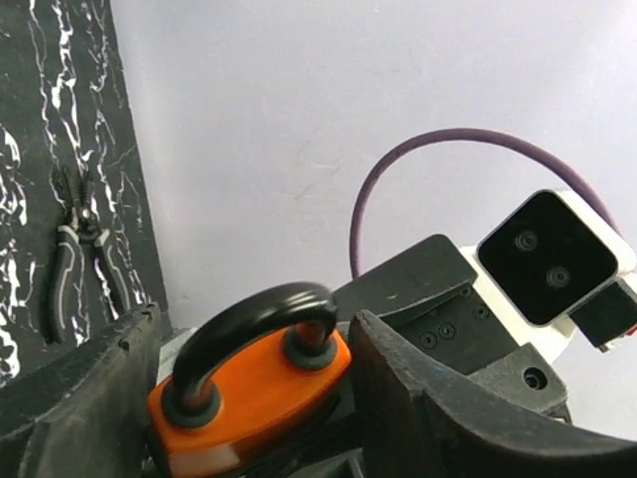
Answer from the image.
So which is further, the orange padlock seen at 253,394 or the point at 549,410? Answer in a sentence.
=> When the orange padlock seen at 253,394 and the point at 549,410 are compared by camera distance, the farther is the point at 549,410.
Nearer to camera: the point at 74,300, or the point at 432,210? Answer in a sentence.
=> For the point at 74,300 versus the point at 432,210, closer to the camera is the point at 74,300.
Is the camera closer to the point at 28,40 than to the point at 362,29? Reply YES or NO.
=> YES
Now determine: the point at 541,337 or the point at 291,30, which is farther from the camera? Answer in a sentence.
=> Measured from the camera, the farther of the point at 541,337 and the point at 291,30 is the point at 291,30.
